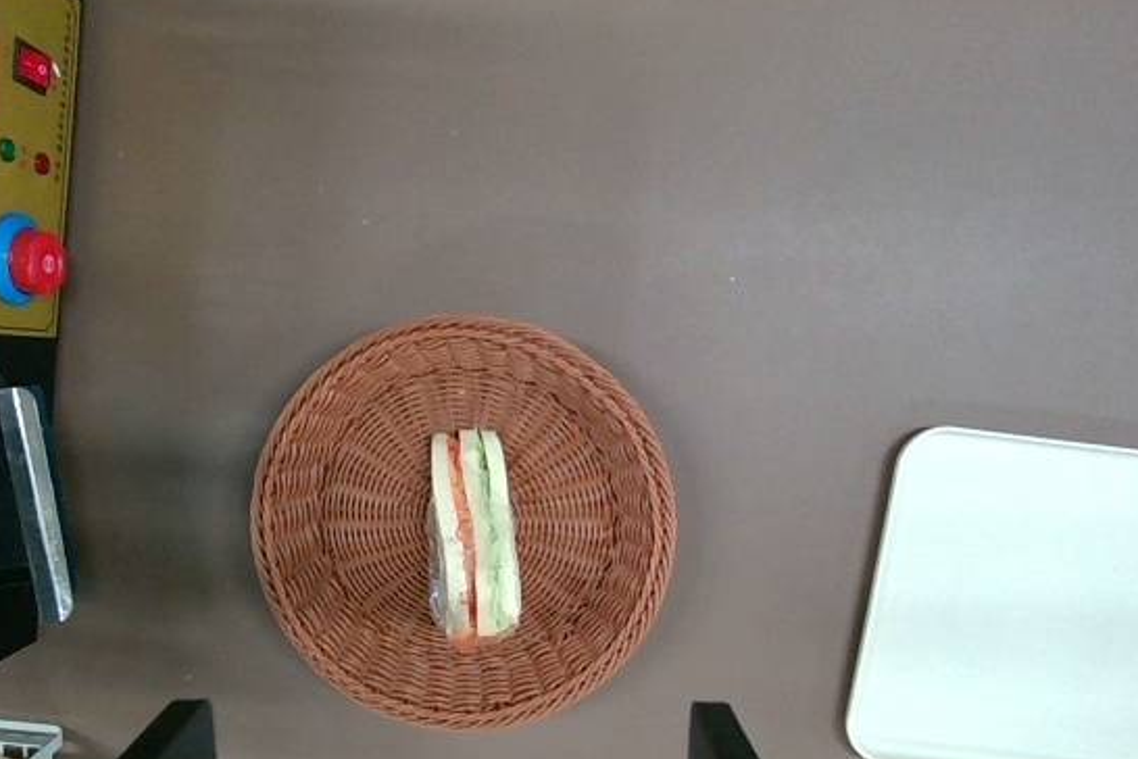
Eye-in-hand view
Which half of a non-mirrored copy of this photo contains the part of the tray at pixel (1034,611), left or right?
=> Right.
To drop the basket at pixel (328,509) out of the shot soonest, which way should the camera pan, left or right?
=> Right.
